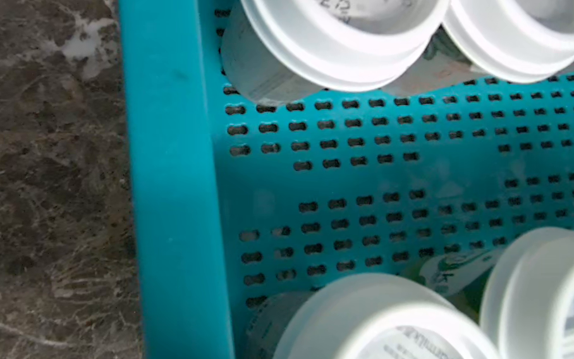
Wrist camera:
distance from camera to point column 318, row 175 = 19.8 centimeters.
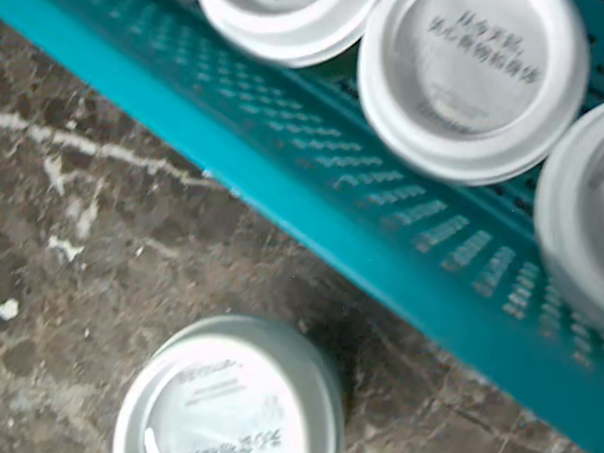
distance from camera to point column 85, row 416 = 30.1 centimeters.
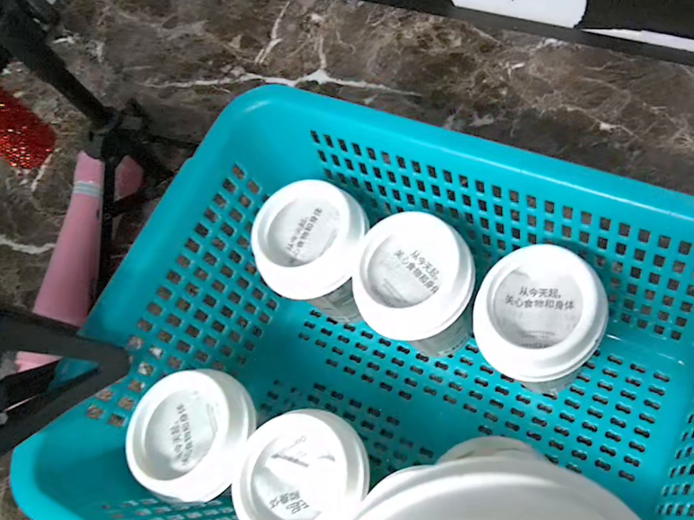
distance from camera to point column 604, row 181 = 26.4 centimeters.
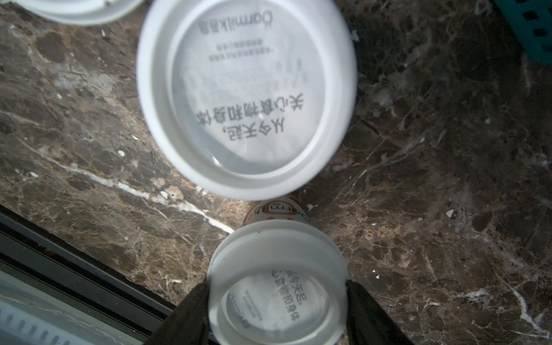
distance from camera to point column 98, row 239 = 16.7 centimeters.
